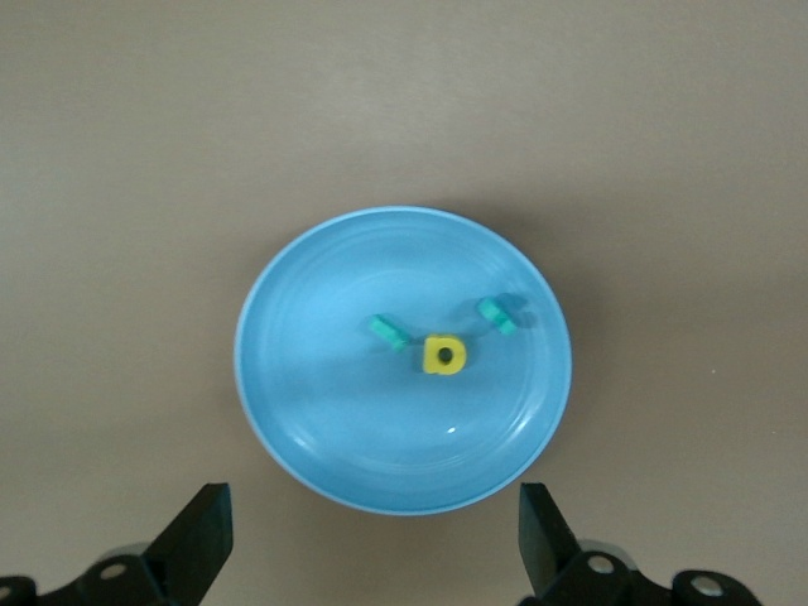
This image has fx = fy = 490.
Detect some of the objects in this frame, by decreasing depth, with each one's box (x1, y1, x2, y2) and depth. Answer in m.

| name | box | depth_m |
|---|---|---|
| blue plate | [235, 207, 572, 515] | 0.312 |
| yellow plastic piece | [423, 335, 467, 375] | 0.298 |
| teal plastic piece | [370, 316, 412, 352] | 0.295 |
| teal plastic piece | [477, 298, 516, 336] | 0.282 |

